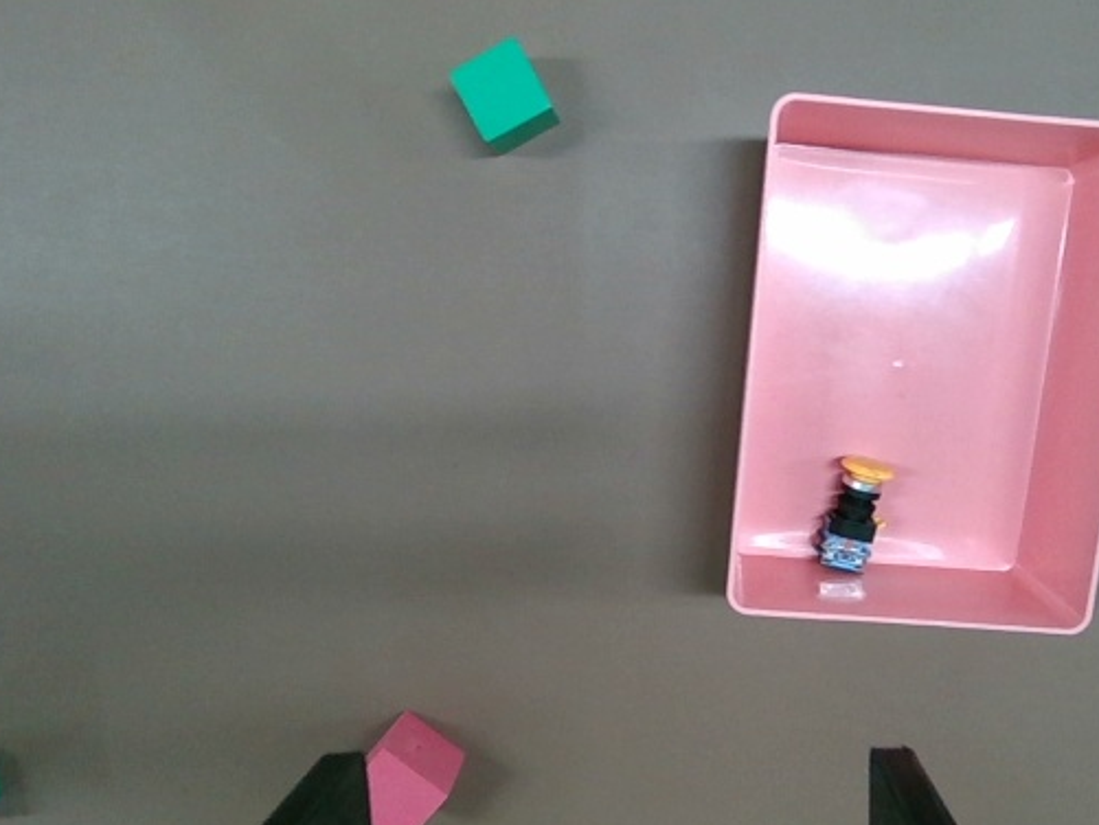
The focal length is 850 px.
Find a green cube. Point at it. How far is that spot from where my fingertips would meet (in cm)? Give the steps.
Where the fingertips would meet: pixel (620, 762), depth ≈ 16.4 cm
Green cube: pixel (499, 86), depth ≈ 53.3 cm
Forward = object depth − fingertip depth = 53.3 − 16.4 = 36.9 cm
Right of the fingertips ≈ -10.1 cm
Down from the fingertips ≈ -29.1 cm
Total distance = √(forward² + right² + down²) = √(36.9² + (-10.1)² + (-29.1)²) = 48.1 cm
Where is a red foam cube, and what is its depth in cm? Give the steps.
Location: (415, 766)
Edges: (369, 753), (437, 808)
Apparent size = √((437 − 369)² + (808 − 753)²) = 87 px
True size ≈ 6.4 cm
Depth = focal length × true size ÷ apparent size = 850 × 6.4 ÷ 87 = 62.5 cm
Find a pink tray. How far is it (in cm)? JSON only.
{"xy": [957, 257], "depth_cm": 60.4}
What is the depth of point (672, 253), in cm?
60.3
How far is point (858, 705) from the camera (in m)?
0.67
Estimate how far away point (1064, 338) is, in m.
0.60
